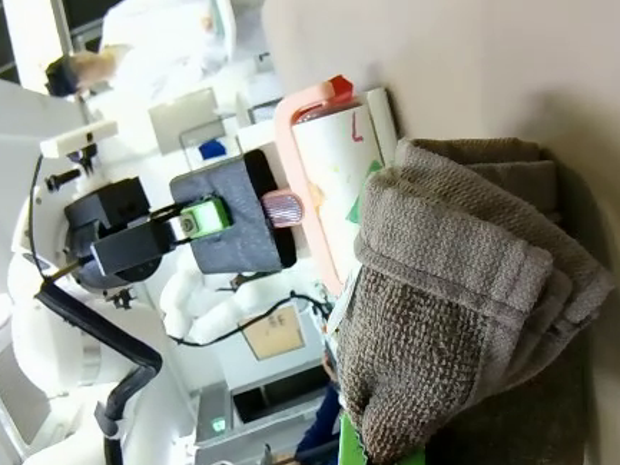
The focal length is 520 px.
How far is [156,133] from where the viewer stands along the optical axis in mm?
5203

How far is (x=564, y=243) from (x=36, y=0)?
5874mm

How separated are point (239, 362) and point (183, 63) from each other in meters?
4.086

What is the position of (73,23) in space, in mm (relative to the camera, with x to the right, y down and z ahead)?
(-2501, -2223, 4831)

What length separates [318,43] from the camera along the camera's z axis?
1.413 ft

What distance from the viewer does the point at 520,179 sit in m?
0.137

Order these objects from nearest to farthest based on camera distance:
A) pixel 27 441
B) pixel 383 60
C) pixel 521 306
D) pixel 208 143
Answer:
pixel 521 306 → pixel 383 60 → pixel 27 441 → pixel 208 143

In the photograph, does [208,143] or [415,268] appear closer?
[415,268]

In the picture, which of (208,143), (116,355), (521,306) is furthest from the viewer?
(208,143)

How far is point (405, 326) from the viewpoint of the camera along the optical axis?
0.366 ft

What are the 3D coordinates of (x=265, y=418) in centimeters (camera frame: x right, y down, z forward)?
(-49.4, 194.5, 526.8)

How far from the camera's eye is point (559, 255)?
114mm

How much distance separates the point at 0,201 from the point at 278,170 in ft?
11.699

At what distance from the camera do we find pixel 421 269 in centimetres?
11.1

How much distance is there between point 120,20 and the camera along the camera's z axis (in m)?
1.746

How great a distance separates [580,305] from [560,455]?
1.98 inches

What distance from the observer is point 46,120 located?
4.484m

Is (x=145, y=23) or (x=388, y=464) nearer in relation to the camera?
(x=388, y=464)

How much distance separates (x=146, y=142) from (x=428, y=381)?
5483mm

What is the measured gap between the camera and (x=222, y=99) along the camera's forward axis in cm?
521.8

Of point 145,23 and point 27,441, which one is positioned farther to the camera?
point 27,441

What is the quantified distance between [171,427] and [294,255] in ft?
16.071

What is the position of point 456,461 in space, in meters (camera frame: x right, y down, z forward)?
(0.037, 0.059, 0.123)
